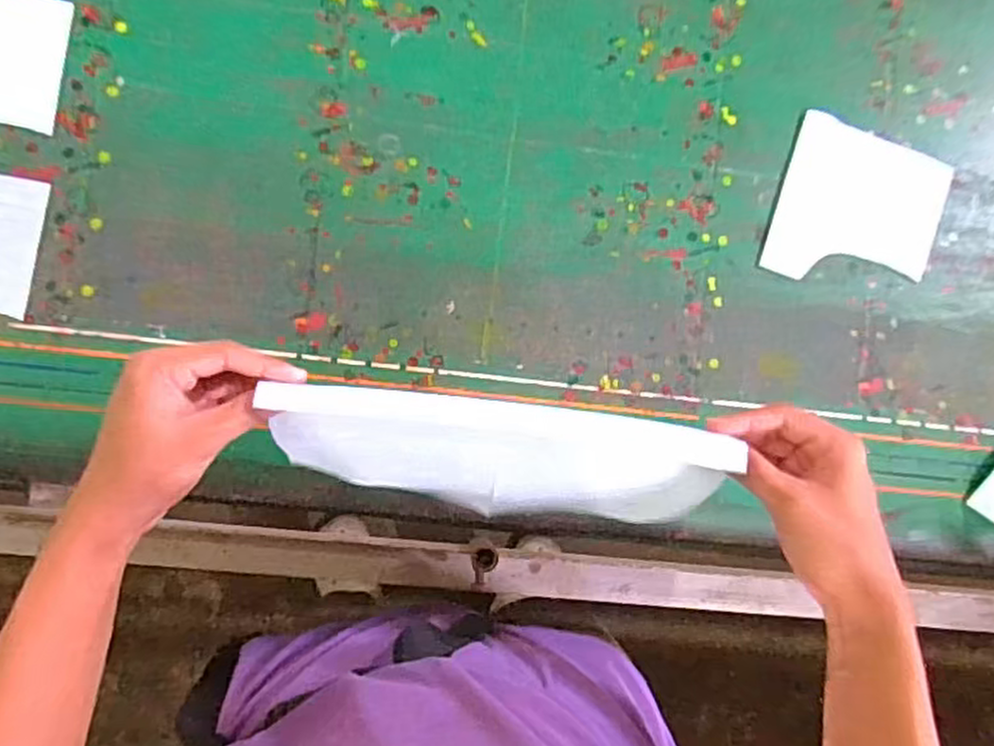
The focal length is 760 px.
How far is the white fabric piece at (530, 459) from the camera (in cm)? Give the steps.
Opposite edges: (256, 409), (748, 462)
Real span ≈ 32.9 cm
Span in pixels = sqrt((748 - 256)^2 + (462 - 409)^2) = 495 px
Depth = focal length * real span / span in pixels = 760 * 32.9 / 495 = 50.5 cm
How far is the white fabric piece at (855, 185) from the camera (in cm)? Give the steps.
Opposite edges: (837, 117), (787, 279)
Real span ≈ 15.7 cm
Span in pixels = sqrt((837 - 787)^2 + (279 - 117)^2) = 170 px
Depth = focal length * real span / span in pixels = 760 * 15.7 / 170 = 70.2 cm
